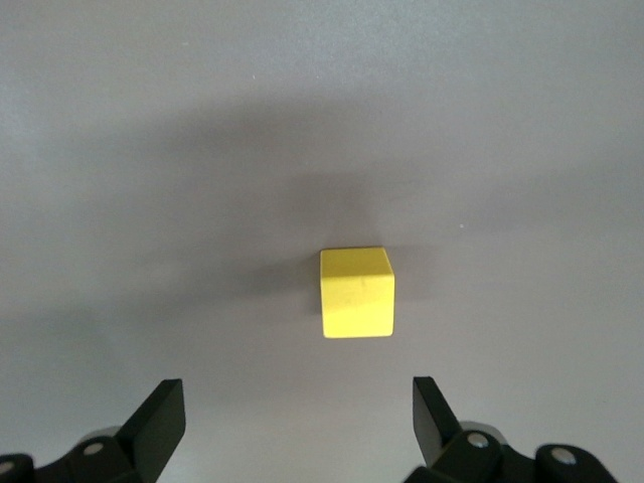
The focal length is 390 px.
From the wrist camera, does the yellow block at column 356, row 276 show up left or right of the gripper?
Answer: right
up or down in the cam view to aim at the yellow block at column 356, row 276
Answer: up
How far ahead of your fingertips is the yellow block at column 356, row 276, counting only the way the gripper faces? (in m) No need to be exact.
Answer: 0.10
